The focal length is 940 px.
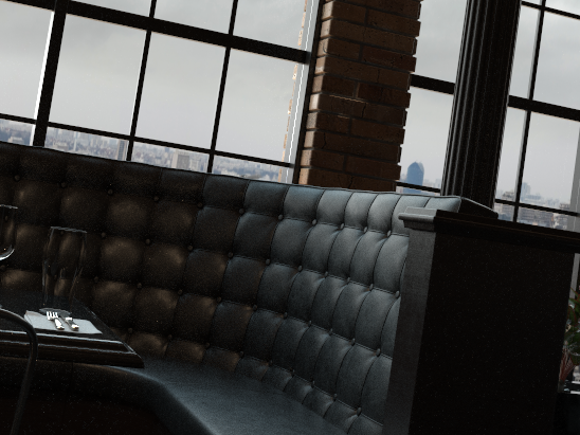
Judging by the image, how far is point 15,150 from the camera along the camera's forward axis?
11.8 ft

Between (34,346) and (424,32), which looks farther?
(424,32)

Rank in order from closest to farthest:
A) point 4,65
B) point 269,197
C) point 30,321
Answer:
1. point 30,321
2. point 269,197
3. point 4,65

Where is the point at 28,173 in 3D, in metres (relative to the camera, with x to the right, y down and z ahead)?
(-1.01, -0.17, 3.60)

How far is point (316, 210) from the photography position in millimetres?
3405

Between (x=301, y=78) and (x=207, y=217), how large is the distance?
121cm

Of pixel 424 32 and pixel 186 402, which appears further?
pixel 424 32

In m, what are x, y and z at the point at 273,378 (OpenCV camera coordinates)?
(-0.06, 0.55, 3.27)

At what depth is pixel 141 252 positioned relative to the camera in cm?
366

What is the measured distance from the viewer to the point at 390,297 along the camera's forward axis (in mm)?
2768

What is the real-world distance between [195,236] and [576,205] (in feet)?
8.15

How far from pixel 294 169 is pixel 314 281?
1323mm

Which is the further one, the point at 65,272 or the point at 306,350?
the point at 306,350

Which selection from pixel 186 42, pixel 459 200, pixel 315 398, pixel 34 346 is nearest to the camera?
pixel 34 346

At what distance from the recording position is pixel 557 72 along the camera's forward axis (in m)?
5.11

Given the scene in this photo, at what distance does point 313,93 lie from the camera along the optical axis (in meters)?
4.52

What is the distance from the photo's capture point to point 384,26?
4505 millimetres

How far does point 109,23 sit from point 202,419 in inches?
89.7

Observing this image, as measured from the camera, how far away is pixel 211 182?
3.69m

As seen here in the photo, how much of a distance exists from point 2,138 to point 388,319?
2.18m

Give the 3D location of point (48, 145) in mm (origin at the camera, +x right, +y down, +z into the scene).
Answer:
(-1084, -322, 4174)

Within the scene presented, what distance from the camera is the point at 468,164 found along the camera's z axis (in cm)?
343

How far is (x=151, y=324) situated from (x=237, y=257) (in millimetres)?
415
